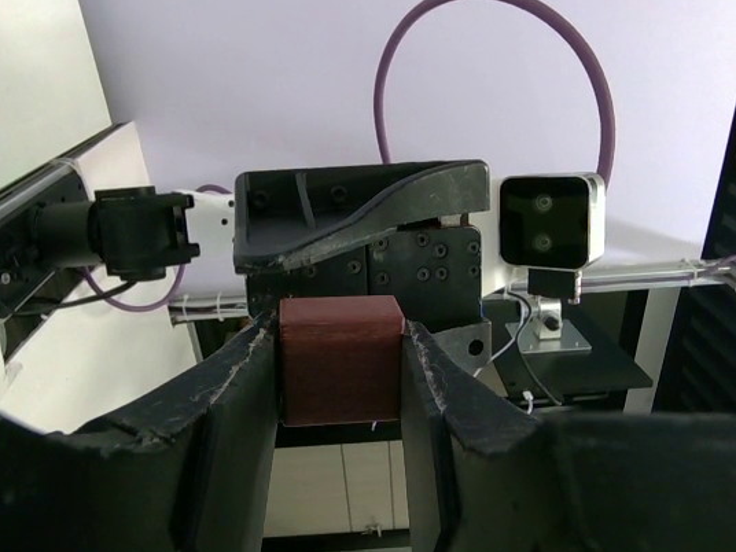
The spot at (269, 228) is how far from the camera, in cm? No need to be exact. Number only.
18
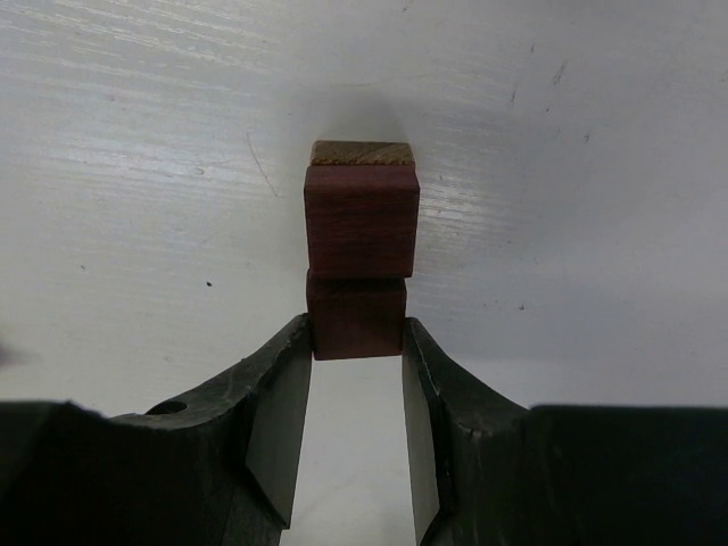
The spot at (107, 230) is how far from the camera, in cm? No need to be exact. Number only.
15
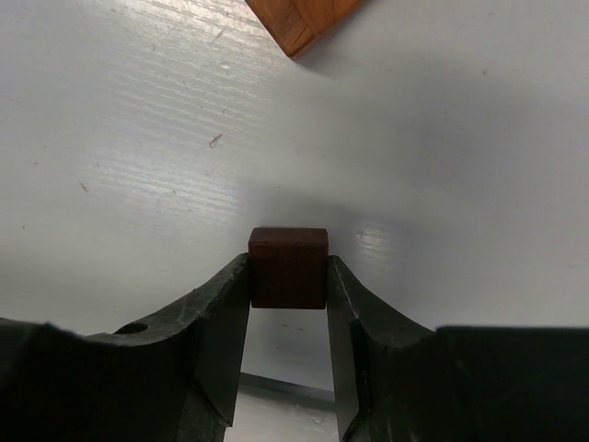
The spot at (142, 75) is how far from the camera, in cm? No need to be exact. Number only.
13
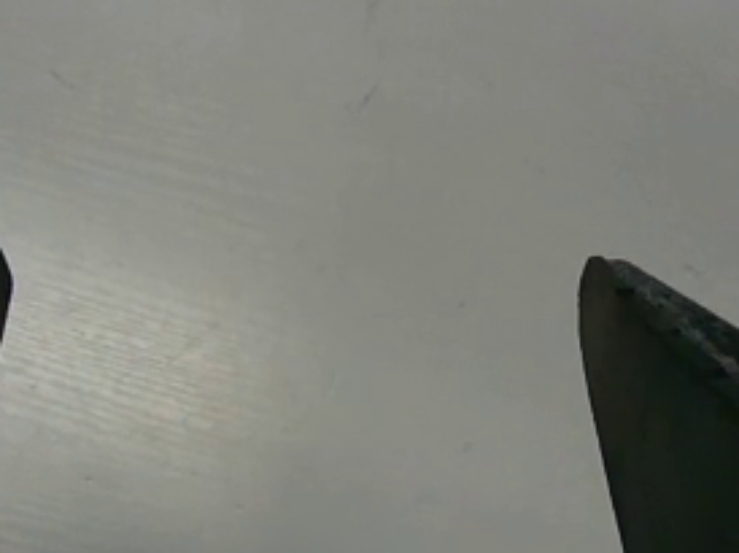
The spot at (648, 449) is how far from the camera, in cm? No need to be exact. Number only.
12
